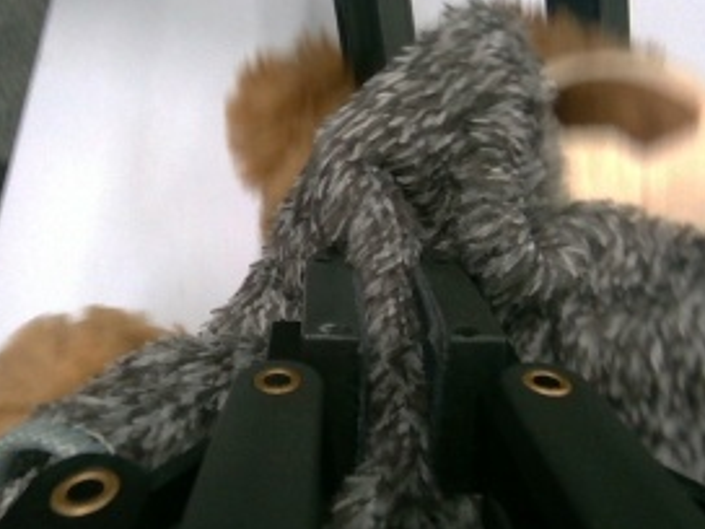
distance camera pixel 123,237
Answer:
Roughly 20.1 cm.
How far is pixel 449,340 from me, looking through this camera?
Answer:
Roughly 7.2 cm.
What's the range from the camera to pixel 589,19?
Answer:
Maybe 15.4 cm.
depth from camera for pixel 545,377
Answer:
About 7.2 cm from the camera.
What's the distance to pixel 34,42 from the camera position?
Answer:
It's 105.3 cm away.
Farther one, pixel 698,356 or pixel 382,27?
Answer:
Looks like pixel 382,27.
